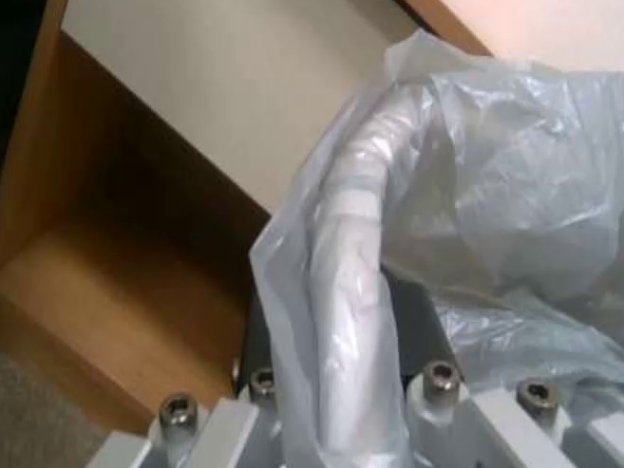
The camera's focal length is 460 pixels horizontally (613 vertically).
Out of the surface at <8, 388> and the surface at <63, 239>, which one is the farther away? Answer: The surface at <63, 239> is further.
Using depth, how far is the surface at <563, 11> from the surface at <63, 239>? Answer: I get 24.2 inches.
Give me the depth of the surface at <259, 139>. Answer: Approximately 13.4 inches.
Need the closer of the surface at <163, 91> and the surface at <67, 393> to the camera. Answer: The surface at <163, 91> sits closer.
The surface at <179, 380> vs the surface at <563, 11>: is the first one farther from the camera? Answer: no
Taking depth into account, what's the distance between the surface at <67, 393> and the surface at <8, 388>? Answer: Somewhere around 2.1 inches.
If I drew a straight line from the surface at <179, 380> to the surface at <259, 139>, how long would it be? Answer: It comes to 9.7 inches.
